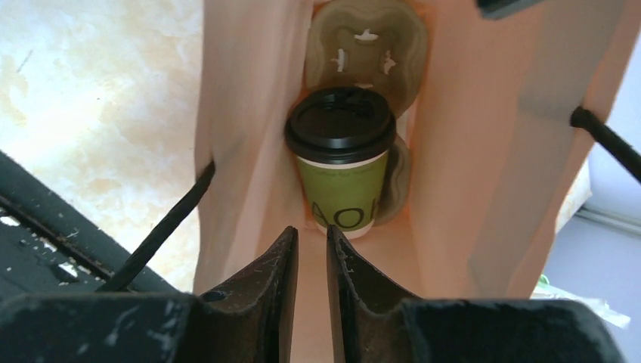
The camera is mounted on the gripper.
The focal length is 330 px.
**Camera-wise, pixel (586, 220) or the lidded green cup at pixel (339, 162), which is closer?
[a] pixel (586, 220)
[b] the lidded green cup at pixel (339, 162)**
b

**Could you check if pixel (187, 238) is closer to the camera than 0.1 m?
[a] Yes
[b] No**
b

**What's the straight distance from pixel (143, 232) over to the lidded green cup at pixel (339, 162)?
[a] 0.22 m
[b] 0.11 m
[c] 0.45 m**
a

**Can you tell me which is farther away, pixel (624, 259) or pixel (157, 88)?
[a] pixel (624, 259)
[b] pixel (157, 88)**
a

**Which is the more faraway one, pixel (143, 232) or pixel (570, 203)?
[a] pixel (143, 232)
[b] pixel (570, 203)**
b

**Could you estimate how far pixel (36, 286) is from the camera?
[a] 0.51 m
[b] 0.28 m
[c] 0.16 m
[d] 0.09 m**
b

